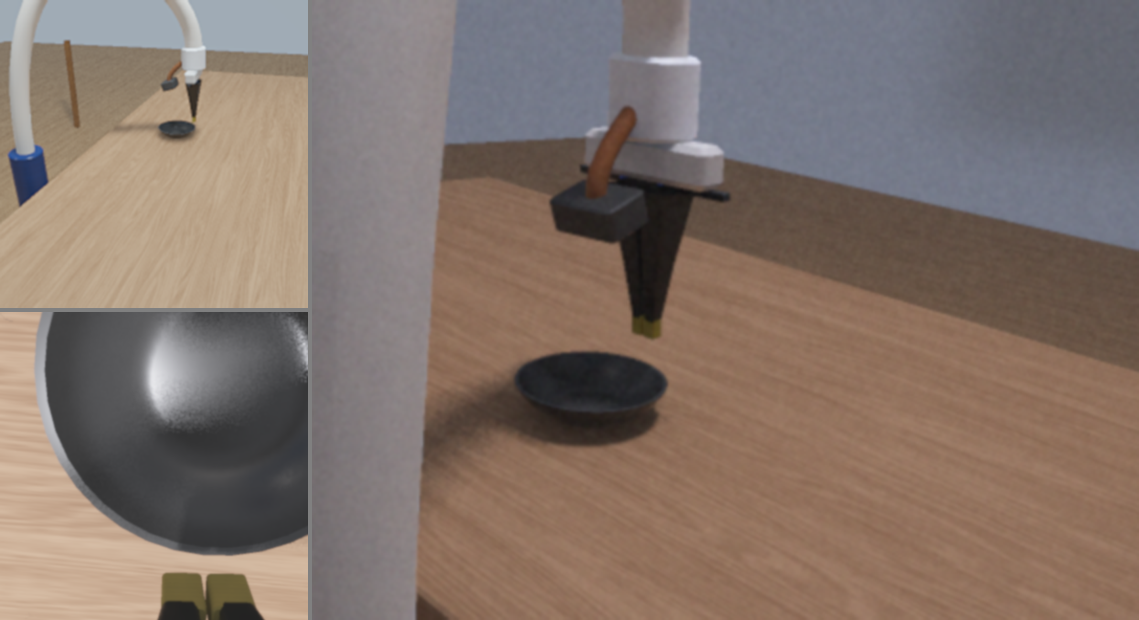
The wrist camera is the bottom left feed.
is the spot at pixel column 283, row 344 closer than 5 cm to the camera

No.

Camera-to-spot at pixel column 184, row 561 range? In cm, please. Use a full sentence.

From the viewpoint of this photo, the spot at pixel column 184, row 561 is 16.0 cm away.

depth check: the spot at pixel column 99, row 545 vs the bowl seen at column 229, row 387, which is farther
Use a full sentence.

Comparing the bowl seen at column 229, row 387 and the spot at pixel column 99, row 545, the more distant object is the spot at pixel column 99, row 545.

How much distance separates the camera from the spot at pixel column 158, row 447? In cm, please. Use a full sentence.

From the viewpoint of this photo, the spot at pixel column 158, row 447 is 14.1 cm away.

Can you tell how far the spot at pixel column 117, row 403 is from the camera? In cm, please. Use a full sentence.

Judging by eye, the spot at pixel column 117, row 403 is 13.6 cm from the camera.

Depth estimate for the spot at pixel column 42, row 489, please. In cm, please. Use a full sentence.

In this image, the depth of the spot at pixel column 42, row 489 is roughly 15.4 cm.

